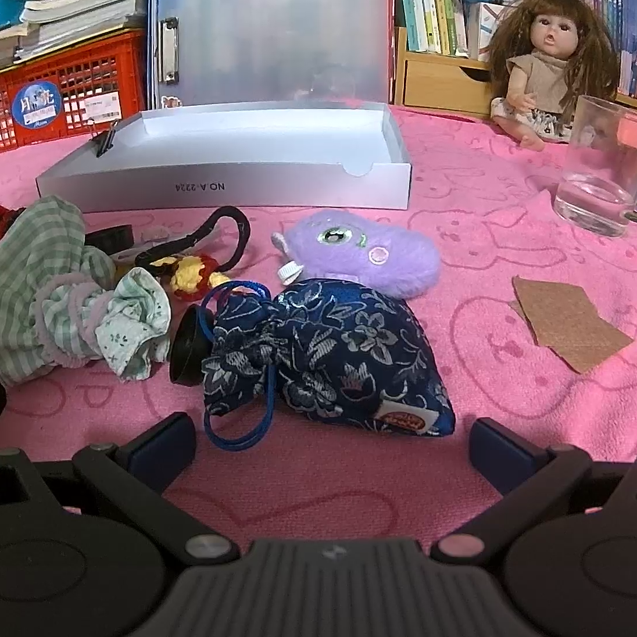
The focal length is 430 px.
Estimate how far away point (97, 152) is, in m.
0.37
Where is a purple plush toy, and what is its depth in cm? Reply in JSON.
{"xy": [394, 261], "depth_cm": 18.6}
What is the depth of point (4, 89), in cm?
47.1
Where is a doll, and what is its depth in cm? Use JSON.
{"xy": [552, 53], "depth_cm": 44.1}
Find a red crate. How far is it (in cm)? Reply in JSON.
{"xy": [110, 64], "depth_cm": 48.2}
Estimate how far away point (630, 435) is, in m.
0.15
